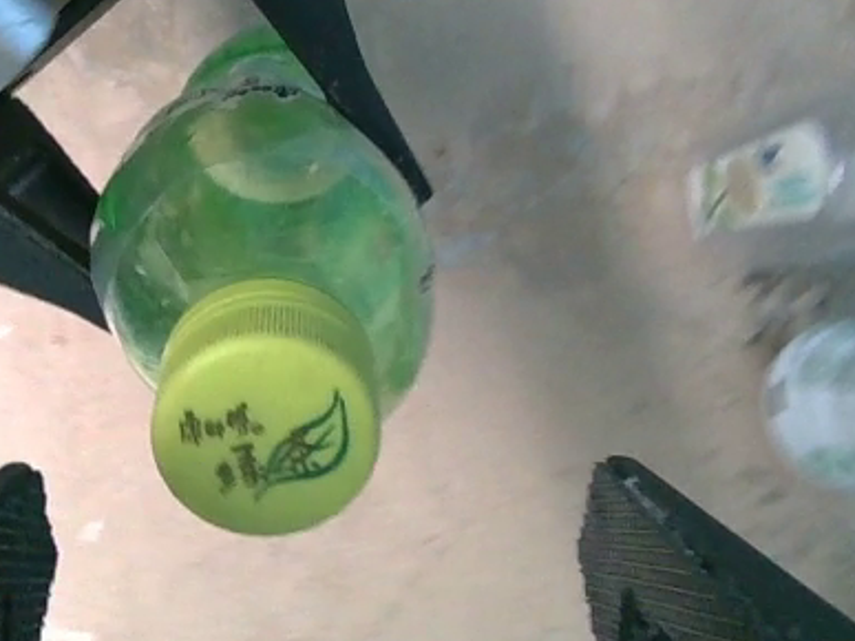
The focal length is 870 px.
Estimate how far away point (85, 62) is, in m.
0.348
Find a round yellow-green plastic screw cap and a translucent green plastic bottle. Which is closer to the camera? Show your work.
Round yellow-green plastic screw cap: pixel (266, 425), depth: about 10.6 cm
Translucent green plastic bottle: pixel (261, 246), depth: about 13.8 cm
Depths: 10.6 < 13.8
Closer: round yellow-green plastic screw cap
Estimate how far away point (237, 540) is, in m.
0.329
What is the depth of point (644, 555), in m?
0.078
